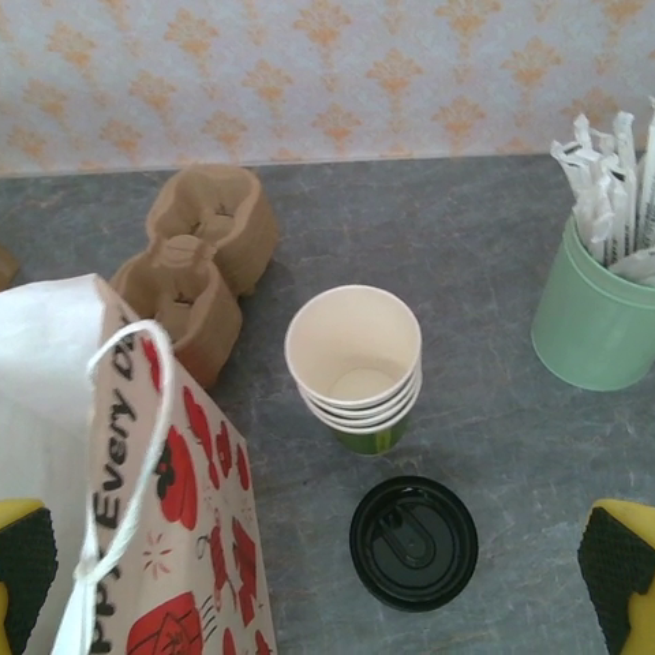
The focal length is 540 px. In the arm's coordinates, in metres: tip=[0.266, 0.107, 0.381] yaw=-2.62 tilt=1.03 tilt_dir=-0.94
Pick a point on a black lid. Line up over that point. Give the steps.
Black lid: at (414, 541)
Going straight down, the gripper lands at: (400, 627)
Error right in the picture ≈ 0.016 m
Error up in the picture ≈ 0.053 m
Picture right, in the arm's axes = (cos(yaw), sin(yaw)) = (cos(-2.62), sin(-2.62)) = (-0.867, -0.498)
Picture up, in the arm's axes = (-sin(yaw), cos(yaw)) = (0.498, -0.867)
Move = error right × picture right + error up × picture up = 0.016 × (-0.867, -0.498) + 0.053 × (0.498, -0.867) = (0.013, -0.054) m
Goal = tip + move = (0.266, 0.107) + (0.013, -0.054) = (0.279, 0.053) m
Length of the move = √(0.013² + (-0.054)²) = 0.056 m
Lined up before the move (within 0.02 m)? 0.056 ≥ 0.02, so no
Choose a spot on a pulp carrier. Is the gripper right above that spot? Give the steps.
Pulp carrier: at (193, 266)
Going straight down, the gripper lands at: (400, 627)
Error right in the picture ≈ -0.156 m
Error up in the picture ≈ 0.275 m
Picture right, in the arm's axes = (cos(yaw), sin(yaw)) = (cos(-2.62), sin(-2.62)) = (-0.867, -0.498)
Picture up, in the arm's axes = (-sin(yaw), cos(yaw)) = (0.498, -0.867)
Move = error right × picture right + error up × picture up = -0.156 × (-0.867, -0.498) + 0.275 × (0.498, -0.867) = (0.272, -0.161) m
Goal = tip + move = (0.266, 0.107) + (0.272, -0.161) = (0.538, -0.054) m
Length of the move = √(0.272² + (-0.161)²) = 0.316 m
Lined up (within 0.02 m)? 0.316 ≥ 0.02, so no
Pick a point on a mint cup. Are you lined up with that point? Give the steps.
Mint cup: at (603, 321)
Going straight down, the gripper lands at: (400, 627)
Error right in the picture ≈ 0.166 m
Error up in the picture ≈ 0.186 m
Picture right, in the arm's axes = (cos(yaw), sin(yaw)) = (cos(-2.62), sin(-2.62)) = (-0.867, -0.498)
Picture up, in the arm's axes = (-sin(yaw), cos(yaw)) = (0.498, -0.867)
Move = error right × picture right + error up × picture up = 0.166 × (-0.867, -0.498) + 0.186 × (0.498, -0.867) = (-0.051, -0.244) m
Goal = tip + move = (0.266, 0.107) + (-0.051, -0.244) = (0.215, -0.137) m
Length of the move = √((-0.051)² + (-0.244)²) = 0.249 m
Lined up (within 0.02 m)? 0.249 ≥ 0.02, so no
